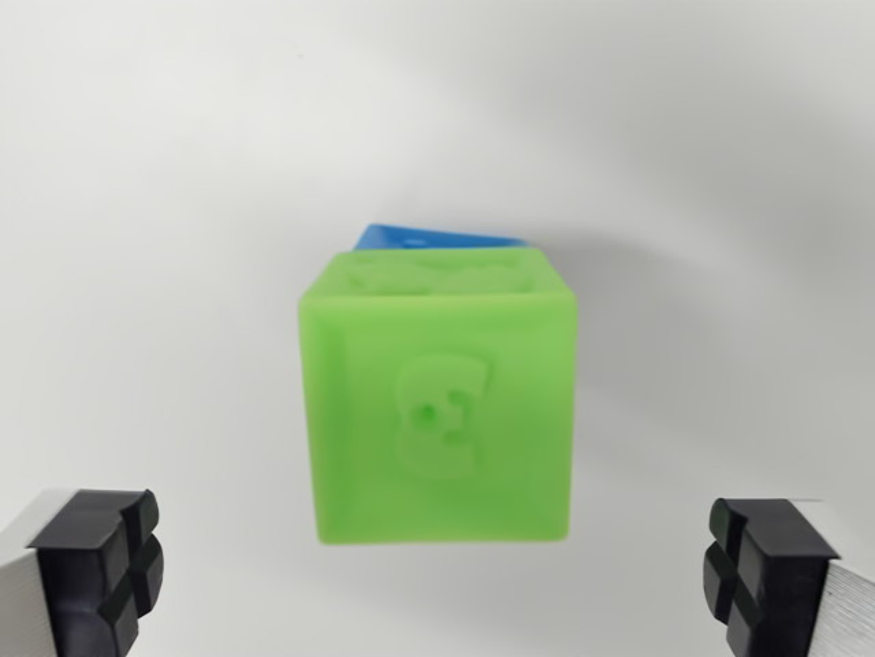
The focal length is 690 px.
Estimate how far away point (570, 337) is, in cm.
13.8
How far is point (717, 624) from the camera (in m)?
0.280
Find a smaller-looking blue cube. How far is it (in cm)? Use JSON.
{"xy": [380, 236], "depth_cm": 22.3}
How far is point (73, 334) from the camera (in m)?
0.248
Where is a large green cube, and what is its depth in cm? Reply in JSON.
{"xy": [439, 352], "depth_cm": 13.9}
